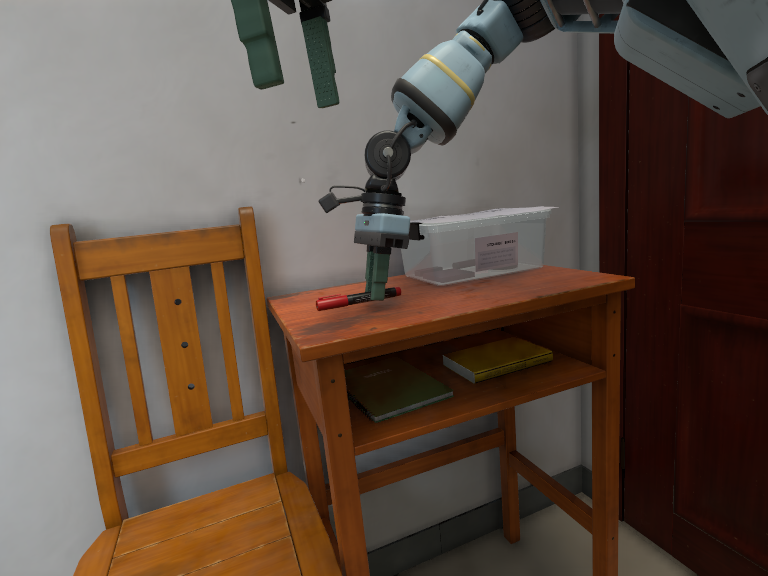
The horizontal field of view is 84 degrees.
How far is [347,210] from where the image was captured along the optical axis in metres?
0.926

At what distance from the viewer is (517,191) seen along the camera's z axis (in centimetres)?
108.8

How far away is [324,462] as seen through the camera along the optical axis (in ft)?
3.255

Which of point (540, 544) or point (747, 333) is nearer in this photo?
point (747, 333)

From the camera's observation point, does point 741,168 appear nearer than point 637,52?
No

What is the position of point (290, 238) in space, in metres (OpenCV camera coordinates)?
(-0.195, -0.103, 0.888)

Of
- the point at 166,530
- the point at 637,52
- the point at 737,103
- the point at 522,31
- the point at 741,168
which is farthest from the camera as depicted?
the point at 741,168

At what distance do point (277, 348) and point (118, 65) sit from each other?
58.9 cm

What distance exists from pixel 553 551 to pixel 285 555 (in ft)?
2.676

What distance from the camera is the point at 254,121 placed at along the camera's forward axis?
0.829 m

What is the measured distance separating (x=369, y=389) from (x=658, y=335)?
72.1cm

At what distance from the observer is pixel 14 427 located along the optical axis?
2.472 feet

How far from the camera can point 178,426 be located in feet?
2.629

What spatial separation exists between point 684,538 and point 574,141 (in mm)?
1025

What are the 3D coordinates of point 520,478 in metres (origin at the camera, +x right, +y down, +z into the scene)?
(0.396, 0.553, 1.237)

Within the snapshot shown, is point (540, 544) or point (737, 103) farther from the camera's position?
point (540, 544)

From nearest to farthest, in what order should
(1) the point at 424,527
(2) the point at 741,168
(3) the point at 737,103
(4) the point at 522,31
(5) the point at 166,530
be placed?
(3) the point at 737,103, (4) the point at 522,31, (5) the point at 166,530, (2) the point at 741,168, (1) the point at 424,527

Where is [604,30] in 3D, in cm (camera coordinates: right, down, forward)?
(26.5, -30.9, 51.1)

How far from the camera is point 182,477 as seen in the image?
875 mm

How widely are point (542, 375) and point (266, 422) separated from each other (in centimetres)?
54.1

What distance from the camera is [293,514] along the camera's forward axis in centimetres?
74.6

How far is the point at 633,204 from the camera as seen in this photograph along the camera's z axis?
1.009m

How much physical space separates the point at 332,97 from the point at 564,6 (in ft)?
1.167
